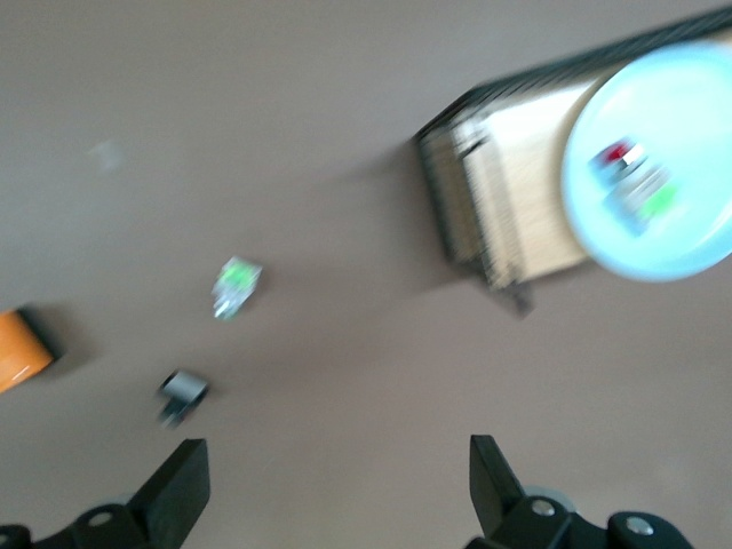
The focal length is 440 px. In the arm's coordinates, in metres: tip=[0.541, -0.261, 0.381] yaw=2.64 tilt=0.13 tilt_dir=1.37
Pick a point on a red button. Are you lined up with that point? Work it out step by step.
Red button: at (620, 156)
Spot straight below the gripper: (348, 263)
Error right in the picture: about 0.224 m
Error up in the picture: about 0.114 m
Picture right, in the arm's axes = (cos(yaw), sin(yaw)) = (cos(2.64), sin(2.64)) = (-0.877, 0.481)
Picture up, in the arm's axes = (-sin(yaw), cos(yaw)) = (-0.481, -0.877)
Move = error right * picture right + error up * picture up = 0.224 * (-0.877, 0.481) + 0.114 * (-0.481, -0.877) = (-0.251, 0.008) m
Target = tip + move = (0.541, -0.261) + (-0.251, 0.008) = (0.290, -0.253) m
Length of the move = sqrt((-0.251)^2 + 0.008^2) = 0.251 m
Lined up (within 0.02 m)? 0.251 >= 0.02, so no
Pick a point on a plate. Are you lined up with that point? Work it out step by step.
Plate: at (686, 243)
Spot straight below the gripper: (348, 263)
Error right in the picture: about 0.298 m
Error up in the picture: about 0.039 m
Picture right, in the arm's axes = (cos(yaw), sin(yaw)) = (cos(2.64), sin(2.64)) = (-0.877, 0.481)
Picture up, in the arm's axes = (-sin(yaw), cos(yaw)) = (-0.481, -0.877)
Move = error right * picture right + error up * picture up = 0.298 * (-0.877, 0.481) + 0.039 * (-0.481, -0.877) = (-0.280, 0.109) m
Target = tip + move = (0.541, -0.261) + (-0.280, 0.109) = (0.261, -0.152) m
Length of the move = sqrt((-0.280)^2 + 0.109^2) = 0.300 m
Lined up (within 0.02 m)? 0.300 >= 0.02, so no
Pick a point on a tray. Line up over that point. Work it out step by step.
Tray: at (515, 196)
Spot straight below the gripper: (348, 263)
Error right in the picture: about 0.145 m
Error up in the picture: about 0.082 m
Picture right, in the arm's axes = (cos(yaw), sin(yaw)) = (cos(2.64), sin(2.64)) = (-0.877, 0.481)
Picture up, in the arm's axes = (-sin(yaw), cos(yaw)) = (-0.481, -0.877)
Move = error right * picture right + error up * picture up = 0.145 * (-0.877, 0.481) + 0.082 * (-0.481, -0.877) = (-0.167, -0.002) m
Target = tip + move = (0.541, -0.261) + (-0.167, -0.002) = (0.374, -0.263) m
Length of the move = sqrt((-0.167)^2 + (-0.002)^2) = 0.167 m
Lined up before the move (within 0.02 m)? 0.167 >= 0.02, so no
